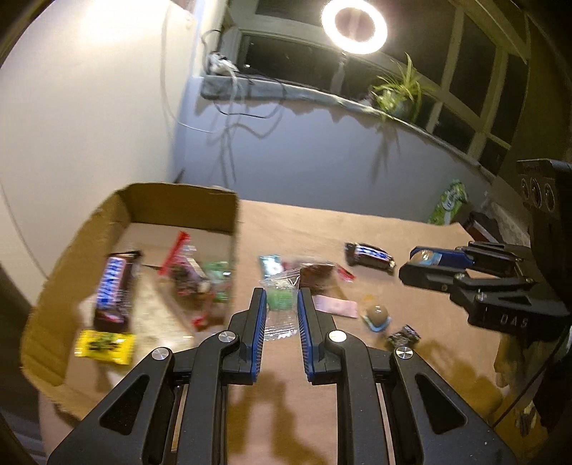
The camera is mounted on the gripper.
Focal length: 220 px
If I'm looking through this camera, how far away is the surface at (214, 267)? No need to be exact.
The surface at (214, 267) sits about 243 millimetres away.

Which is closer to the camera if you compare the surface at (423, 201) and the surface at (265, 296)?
The closer one is the surface at (265, 296).

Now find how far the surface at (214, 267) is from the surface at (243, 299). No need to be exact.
roughly 52 millimetres

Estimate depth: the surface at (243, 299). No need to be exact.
222 millimetres.

